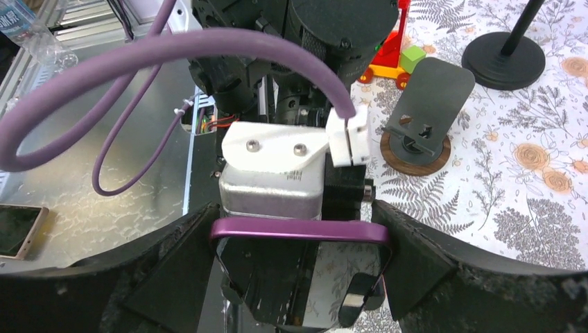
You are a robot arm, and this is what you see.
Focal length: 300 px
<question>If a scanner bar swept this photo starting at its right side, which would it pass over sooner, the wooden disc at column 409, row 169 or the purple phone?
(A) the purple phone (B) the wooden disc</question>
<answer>B</answer>
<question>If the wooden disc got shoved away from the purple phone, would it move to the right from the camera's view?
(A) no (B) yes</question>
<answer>B</answer>
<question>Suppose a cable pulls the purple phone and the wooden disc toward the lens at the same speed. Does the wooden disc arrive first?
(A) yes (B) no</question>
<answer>B</answer>
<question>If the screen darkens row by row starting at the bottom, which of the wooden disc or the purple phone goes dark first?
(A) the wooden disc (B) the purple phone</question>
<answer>B</answer>
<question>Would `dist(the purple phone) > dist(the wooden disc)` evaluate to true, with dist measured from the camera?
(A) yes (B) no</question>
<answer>B</answer>
